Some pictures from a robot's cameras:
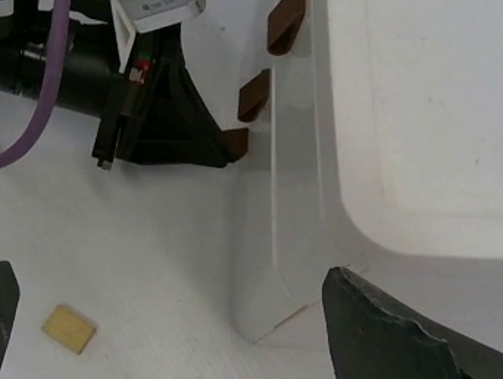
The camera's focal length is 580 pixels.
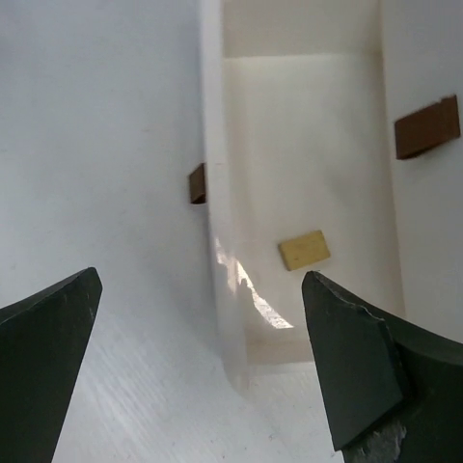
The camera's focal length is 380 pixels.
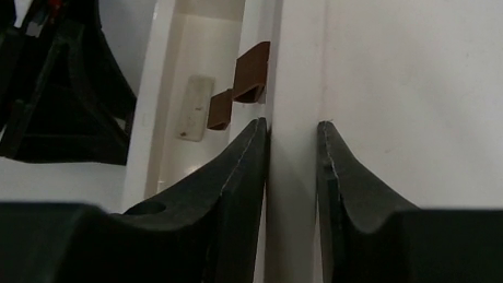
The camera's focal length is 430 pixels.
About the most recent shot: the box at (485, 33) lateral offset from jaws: 8.5cm right.
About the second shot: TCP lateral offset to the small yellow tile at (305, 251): 7.1cm right.
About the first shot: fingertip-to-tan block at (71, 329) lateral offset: 8.1cm left.
